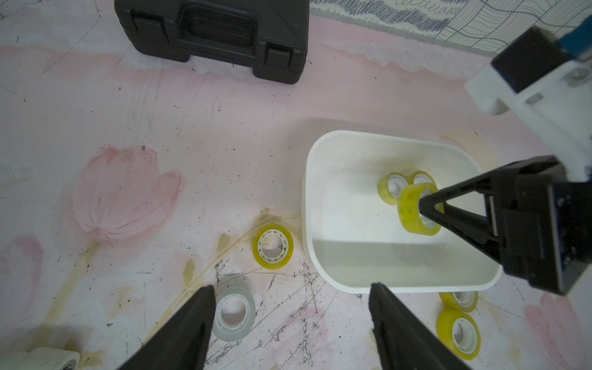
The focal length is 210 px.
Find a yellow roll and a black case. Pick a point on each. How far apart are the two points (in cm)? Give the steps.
Yellow roll: pixel (270, 262), depth: about 23.6 cm
Black case: pixel (253, 34), depth: about 27.8 cm
Difference in the image plane: about 27.2 cm
Depth difference = 27.8 - 23.6 = 4.2 cm
Distance = sqrt(difference in the image plane^2 + depth difference^2) = sqrt(27.2^2 + 4.2^2) = 27.5 cm
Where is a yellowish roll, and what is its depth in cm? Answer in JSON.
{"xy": [461, 337], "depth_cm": 27.0}
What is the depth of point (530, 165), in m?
0.134
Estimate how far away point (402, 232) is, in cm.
29.4
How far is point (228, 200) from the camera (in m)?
0.261
